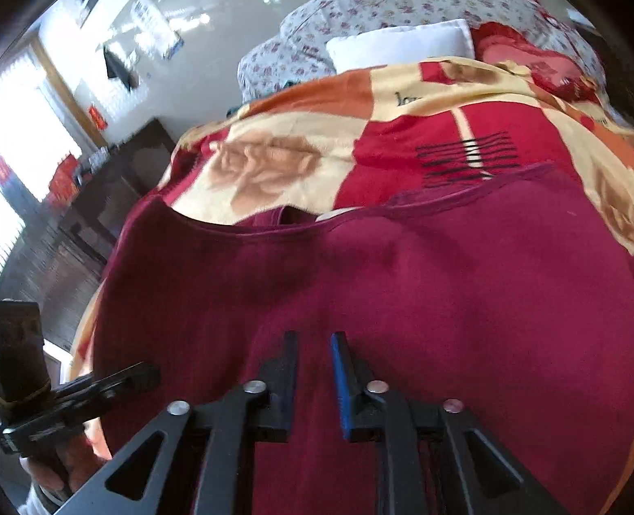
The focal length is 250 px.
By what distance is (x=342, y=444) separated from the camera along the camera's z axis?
0.284ft

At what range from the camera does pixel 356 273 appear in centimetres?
13.6

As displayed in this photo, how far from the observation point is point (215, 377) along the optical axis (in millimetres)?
121

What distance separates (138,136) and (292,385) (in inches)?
71.78

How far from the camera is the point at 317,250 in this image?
0.497ft

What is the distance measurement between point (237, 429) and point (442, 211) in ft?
0.48

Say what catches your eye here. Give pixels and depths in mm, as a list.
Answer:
- maroon garment (438, 301): 109 mm

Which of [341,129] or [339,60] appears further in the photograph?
[339,60]

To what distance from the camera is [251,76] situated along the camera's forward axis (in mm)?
693

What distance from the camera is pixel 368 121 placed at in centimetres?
31.4

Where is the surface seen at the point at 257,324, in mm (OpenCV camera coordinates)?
(-34, 38, 136)

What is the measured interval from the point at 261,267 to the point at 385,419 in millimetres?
115

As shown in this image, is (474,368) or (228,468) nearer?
(228,468)

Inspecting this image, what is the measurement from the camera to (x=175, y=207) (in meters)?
0.31

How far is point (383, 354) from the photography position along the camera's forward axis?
0.11 meters

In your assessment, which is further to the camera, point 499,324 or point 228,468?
point 499,324

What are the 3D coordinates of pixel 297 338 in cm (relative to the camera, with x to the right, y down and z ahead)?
(-0.9, 3.6, 10.8)

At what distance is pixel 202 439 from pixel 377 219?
0.14 meters
